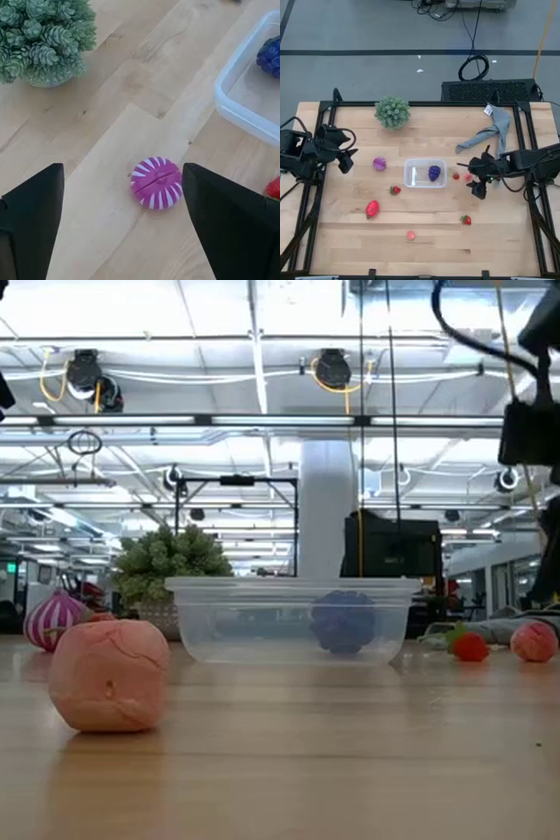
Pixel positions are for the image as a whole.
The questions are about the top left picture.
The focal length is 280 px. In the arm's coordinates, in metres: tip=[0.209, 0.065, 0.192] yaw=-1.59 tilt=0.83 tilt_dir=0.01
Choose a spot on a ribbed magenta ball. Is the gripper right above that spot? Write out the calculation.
Ribbed magenta ball: pixel (156, 183)
Spot straight below the gripper: (115, 236)
Offset right in the picture ~ 0.041 m
Offset up in the picture ~ 0.047 m
Picture right, in the arm's axes = (cos(yaw), sin(yaw)) = (cos(-1.59), sin(-1.59)) = (-0.019, -1.000)
Picture up, in the arm's axes = (-sin(yaw), cos(yaw)) = (1.000, -0.019)
Move = offset right * picture right + offset up * picture up = 0.041 * (-0.019, -1.000) + 0.047 * (1.000, -0.019) = (0.046, -0.042) m
Goal = tip + move = (0.209, 0.065) + (0.046, -0.042) = (0.255, 0.023) m
Length of the move = sqrt(0.046**2 + (-0.042)**2) = 0.062 m
Lined up (within 0.02 m)? 0.062 >= 0.02, so no
